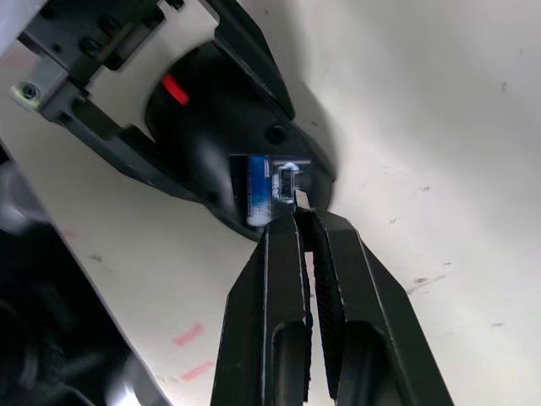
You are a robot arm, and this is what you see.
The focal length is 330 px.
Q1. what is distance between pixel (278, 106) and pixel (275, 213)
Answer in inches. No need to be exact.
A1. 2 inches

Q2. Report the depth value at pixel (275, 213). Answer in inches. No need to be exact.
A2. 6 inches

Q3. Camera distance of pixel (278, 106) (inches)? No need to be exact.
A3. 6 inches

